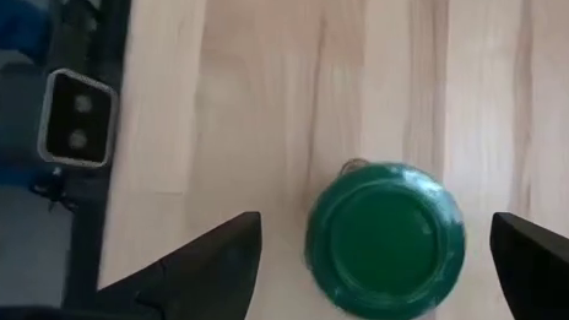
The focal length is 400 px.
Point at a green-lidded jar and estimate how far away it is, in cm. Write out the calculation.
Position in the image: (385, 240)
Opposite edges: (306, 227), (463, 256)
Size in pixels = sqrt((463 - 306)^2 + (256 - 227)^2) = 160 px
Physical size: about 4.4 cm
Depth = focal length * physical size / size in pixels = 400 * 4.4 / 160 = 11.0 cm
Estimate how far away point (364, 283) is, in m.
0.109
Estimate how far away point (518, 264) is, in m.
0.093
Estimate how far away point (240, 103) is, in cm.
22.5
